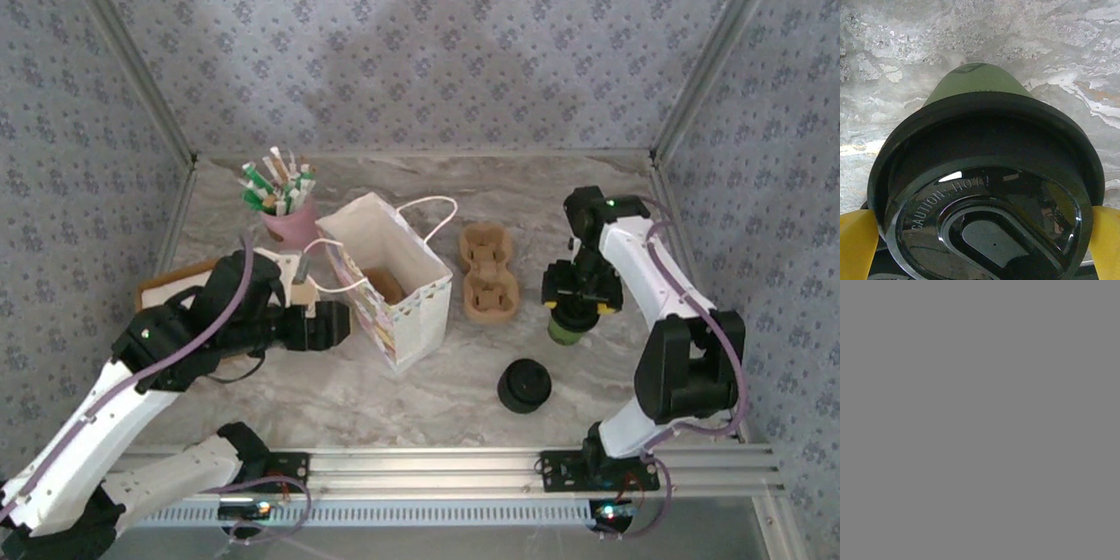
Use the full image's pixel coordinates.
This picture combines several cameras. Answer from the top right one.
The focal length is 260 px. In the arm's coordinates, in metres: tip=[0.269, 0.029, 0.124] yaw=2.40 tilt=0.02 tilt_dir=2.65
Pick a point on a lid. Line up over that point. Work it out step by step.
Lid: pixel (984, 222)
Where the gripper would land: (981, 220)
Error right in the picture ≈ 0.001 m
Error up in the picture ≈ 0.009 m
Picture right, in the arm's axes = (cos(yaw), sin(yaw)) = (cos(2.40), sin(2.40)) = (-0.737, 0.675)
Picture up, in the arm's axes = (-sin(yaw), cos(yaw)) = (-0.675, -0.737)
Move = error right × picture right + error up × picture up = 0.001 × (-0.737, 0.675) + 0.009 × (-0.675, -0.737) = (-0.007, -0.006) m
Target = tip + move = (0.269, 0.029) + (-0.007, -0.006) = (0.262, 0.023) m
Distance to move = √((-0.007)² + (-0.006)²) = 0.009 m
Lined up already (within 0.02 m)? 0.009 < 0.02, so yes
